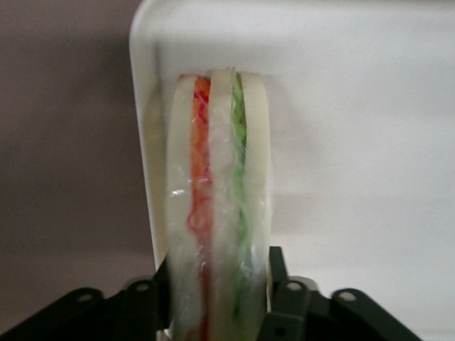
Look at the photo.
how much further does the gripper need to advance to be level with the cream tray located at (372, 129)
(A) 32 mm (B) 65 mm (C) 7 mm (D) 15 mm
A
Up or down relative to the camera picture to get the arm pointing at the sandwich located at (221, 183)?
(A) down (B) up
B
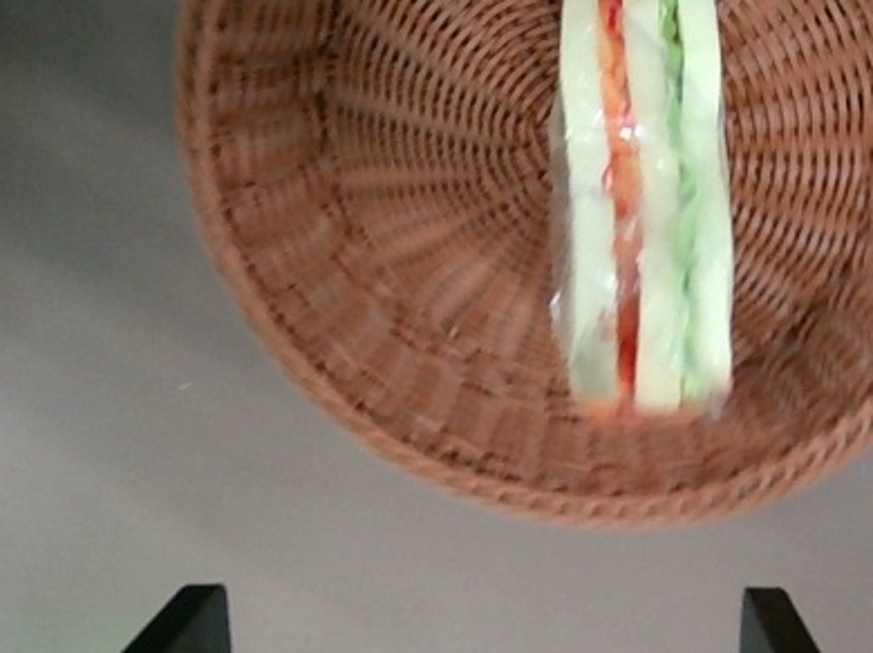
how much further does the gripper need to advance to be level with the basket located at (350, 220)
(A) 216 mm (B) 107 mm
A
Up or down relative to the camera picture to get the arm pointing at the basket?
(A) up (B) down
A
